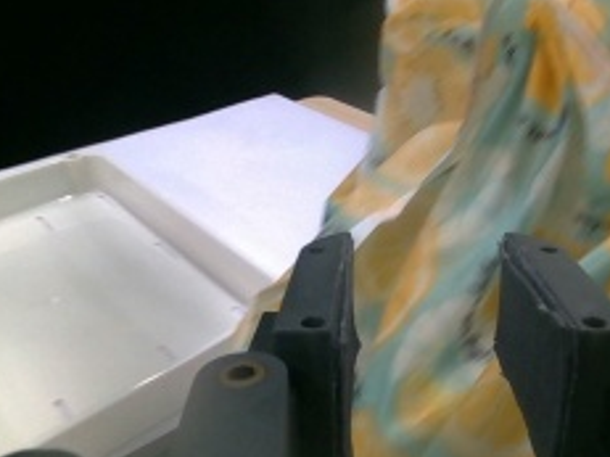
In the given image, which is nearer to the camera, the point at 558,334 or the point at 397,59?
the point at 558,334

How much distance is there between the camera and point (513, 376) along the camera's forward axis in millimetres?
91

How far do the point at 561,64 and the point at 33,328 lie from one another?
1.207 feet

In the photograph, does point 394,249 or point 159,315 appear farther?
point 159,315

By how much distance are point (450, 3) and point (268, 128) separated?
0.466 m

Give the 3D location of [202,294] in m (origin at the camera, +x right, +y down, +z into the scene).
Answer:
(-0.071, 0.047, 0.418)

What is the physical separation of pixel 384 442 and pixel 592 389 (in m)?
0.115

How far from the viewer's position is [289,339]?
0.076 m

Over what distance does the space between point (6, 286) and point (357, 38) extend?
124.1 centimetres

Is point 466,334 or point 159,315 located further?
point 159,315

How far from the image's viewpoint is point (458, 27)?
0.218 meters

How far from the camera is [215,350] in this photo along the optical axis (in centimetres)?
32.5

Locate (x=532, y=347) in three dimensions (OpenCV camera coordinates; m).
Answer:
(0.034, 0.018, 0.083)

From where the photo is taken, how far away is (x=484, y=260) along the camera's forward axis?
181 millimetres

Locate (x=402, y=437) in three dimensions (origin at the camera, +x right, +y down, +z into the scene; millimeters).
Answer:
(30, 63, 170)

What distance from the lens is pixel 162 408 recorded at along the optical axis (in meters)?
0.315

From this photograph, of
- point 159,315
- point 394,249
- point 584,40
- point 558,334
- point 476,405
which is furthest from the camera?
point 159,315

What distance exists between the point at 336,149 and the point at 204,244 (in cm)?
23.4

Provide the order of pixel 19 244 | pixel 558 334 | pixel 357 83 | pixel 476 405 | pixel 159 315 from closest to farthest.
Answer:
pixel 558 334 < pixel 476 405 < pixel 159 315 < pixel 19 244 < pixel 357 83

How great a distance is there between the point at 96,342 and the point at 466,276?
0.282 metres

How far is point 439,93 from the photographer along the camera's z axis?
0.219 m

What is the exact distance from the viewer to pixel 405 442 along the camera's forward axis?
16.9cm

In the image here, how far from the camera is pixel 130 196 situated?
519 millimetres
